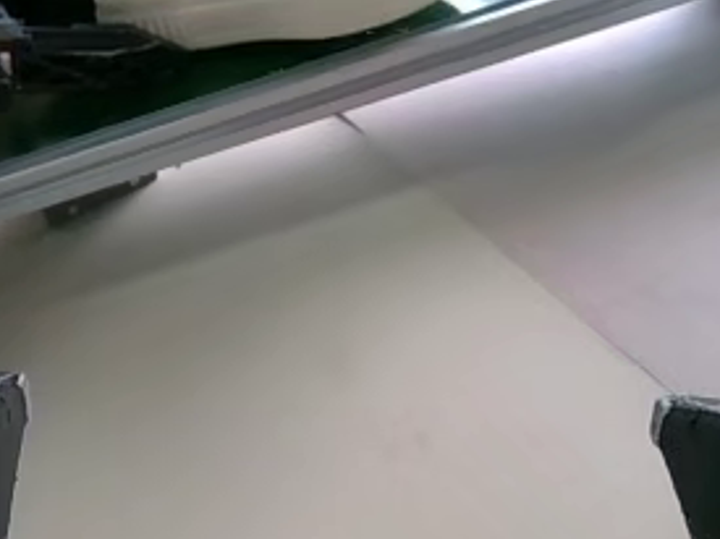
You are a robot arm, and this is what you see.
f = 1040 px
Question: Need depth of the green conveyor belt at (299, 58) from the camera. (in cm) Digits only.
Answer: 39.3

Question: Seen from the camera, which is farther off, the spot at pixel (383, 438) or the spot at pixel (221, 234)?
Answer: spot at pixel (221, 234)

Question: Can you estimate how far the green conveyor belt at (299, 58) is from the spot at pixel (454, 338)? (in cm) Digits only.
Answer: 12.2

